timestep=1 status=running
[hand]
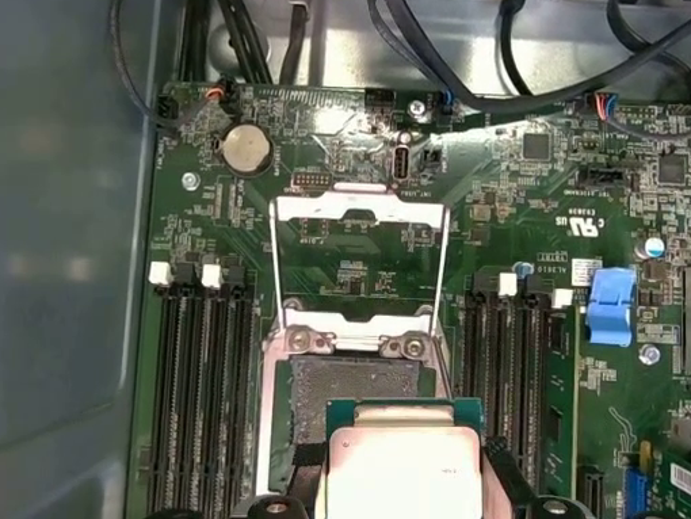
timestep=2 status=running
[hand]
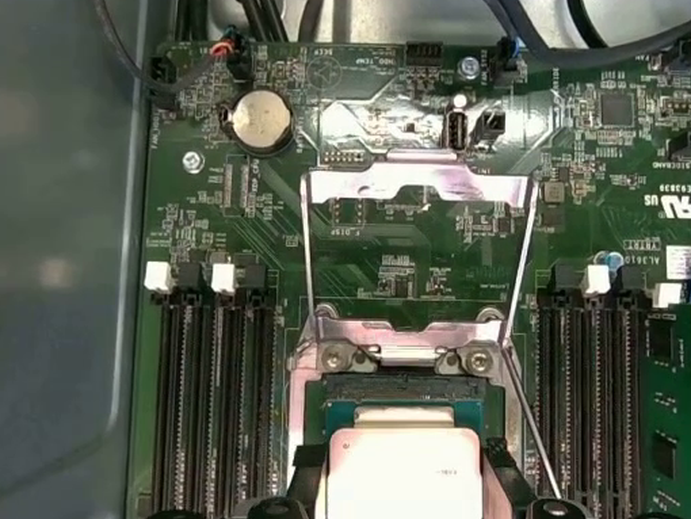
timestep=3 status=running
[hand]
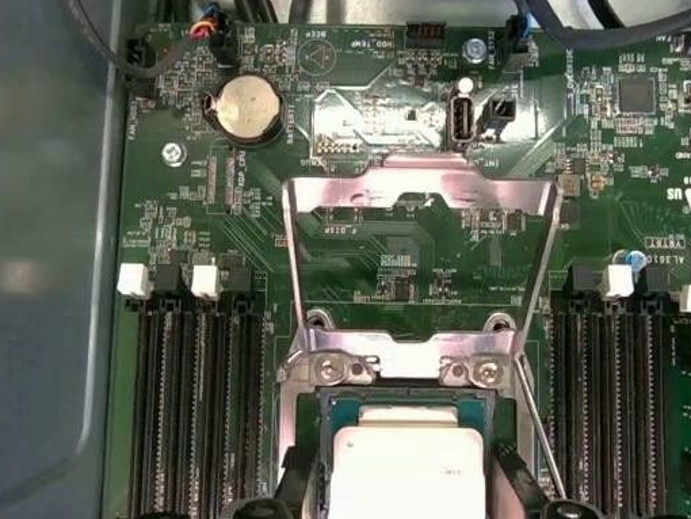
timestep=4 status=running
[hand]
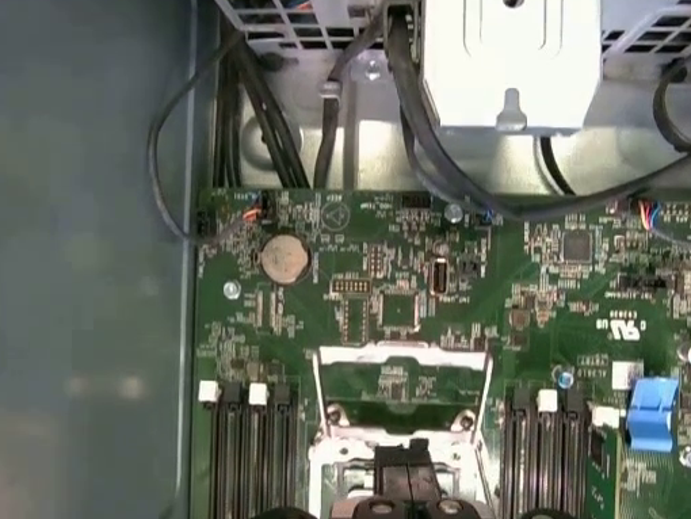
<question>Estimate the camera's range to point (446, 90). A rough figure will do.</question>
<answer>14 cm</answer>
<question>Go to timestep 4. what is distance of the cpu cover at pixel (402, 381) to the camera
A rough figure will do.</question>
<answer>23 cm</answer>
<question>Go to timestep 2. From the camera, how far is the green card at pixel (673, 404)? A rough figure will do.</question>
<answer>15 cm</answer>
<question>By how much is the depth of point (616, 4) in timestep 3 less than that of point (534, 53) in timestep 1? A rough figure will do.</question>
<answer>6 cm</answer>
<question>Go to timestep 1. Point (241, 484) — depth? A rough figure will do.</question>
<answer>22 cm</answer>
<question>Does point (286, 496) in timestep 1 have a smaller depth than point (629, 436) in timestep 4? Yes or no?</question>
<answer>yes</answer>
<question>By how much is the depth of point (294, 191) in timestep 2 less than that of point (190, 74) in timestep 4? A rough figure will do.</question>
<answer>4 cm</answer>
